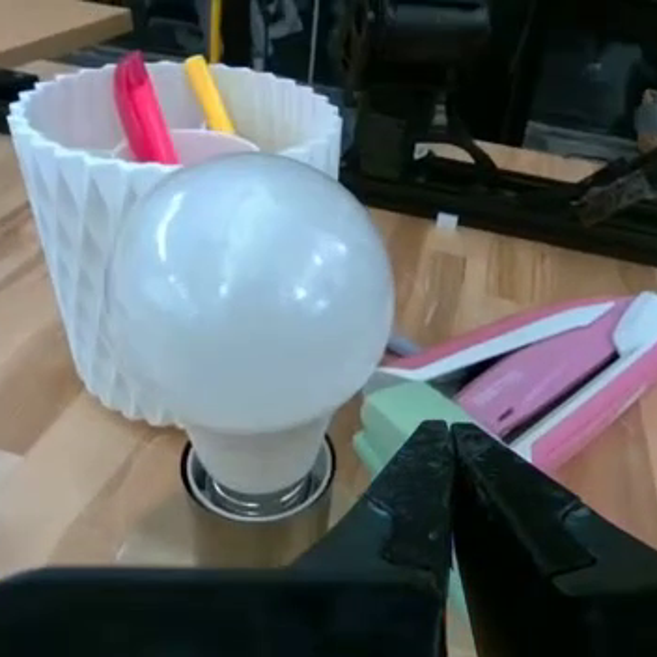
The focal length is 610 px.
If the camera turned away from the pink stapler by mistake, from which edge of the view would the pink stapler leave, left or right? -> right
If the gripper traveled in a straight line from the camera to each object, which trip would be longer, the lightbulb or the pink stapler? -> the pink stapler
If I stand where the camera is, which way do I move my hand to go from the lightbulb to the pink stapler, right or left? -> right
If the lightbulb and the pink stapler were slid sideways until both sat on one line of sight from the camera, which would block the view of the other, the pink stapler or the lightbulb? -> the lightbulb
